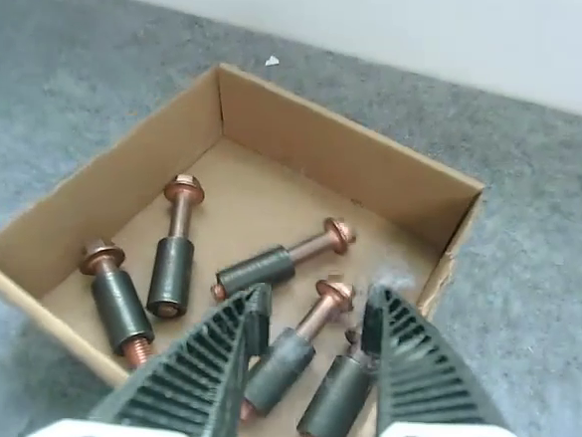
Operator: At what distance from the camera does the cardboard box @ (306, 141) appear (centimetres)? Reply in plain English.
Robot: The cardboard box @ (306, 141) sits 25 cm from the camera.
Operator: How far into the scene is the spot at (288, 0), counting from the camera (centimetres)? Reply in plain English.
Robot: From the lens, the spot at (288, 0) is about 33 cm away.
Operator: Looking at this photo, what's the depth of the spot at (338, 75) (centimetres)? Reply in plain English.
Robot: From where the picture was taken, the spot at (338, 75) is about 33 cm away.
